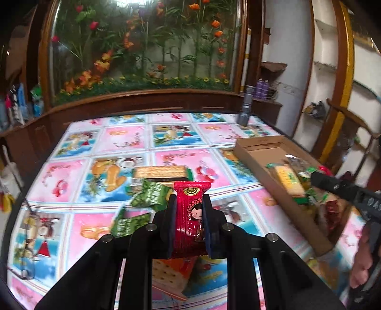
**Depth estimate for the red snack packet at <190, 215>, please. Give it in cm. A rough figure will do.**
Maybe 10 cm.

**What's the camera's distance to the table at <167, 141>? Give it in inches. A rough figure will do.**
14 in, roughly.

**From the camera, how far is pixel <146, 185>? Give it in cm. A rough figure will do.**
Maybe 19 cm.

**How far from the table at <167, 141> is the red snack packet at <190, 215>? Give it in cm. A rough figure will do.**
28 cm or so.

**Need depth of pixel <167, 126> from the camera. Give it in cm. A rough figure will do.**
44 cm or so.

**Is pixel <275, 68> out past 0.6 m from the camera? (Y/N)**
Y

